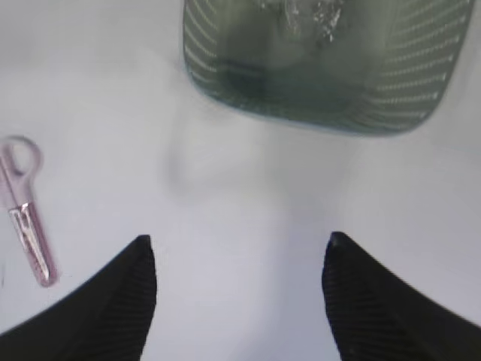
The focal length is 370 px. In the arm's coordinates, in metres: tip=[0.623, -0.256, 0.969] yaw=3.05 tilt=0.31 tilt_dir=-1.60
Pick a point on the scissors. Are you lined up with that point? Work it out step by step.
Scissors: at (16, 180)
Spot straight below the gripper: (239, 173)
Error right in the image ≈ -0.175 m
Error up in the image ≈ -0.005 m
Image right, in the arm's axes = (cos(yaw), sin(yaw)) = (cos(3.05), sin(3.05)) = (-0.996, 0.091)
Image up, in the arm's axes = (-sin(yaw), cos(yaw)) = (-0.091, -0.996)
Move = error right × image right + error up × image up = -0.175 × (-0.996, 0.091) + (-0.005) × (-0.091, -0.996) = (0.175, -0.011) m
Target = tip + move = (0.623, -0.256) + (0.175, -0.011) = (0.798, -0.267) m
Length of the move = √(0.175² + (-0.011)²) = 0.175 m
Lined up (within 0.02 m)? 0.175 ≥ 0.02, so no
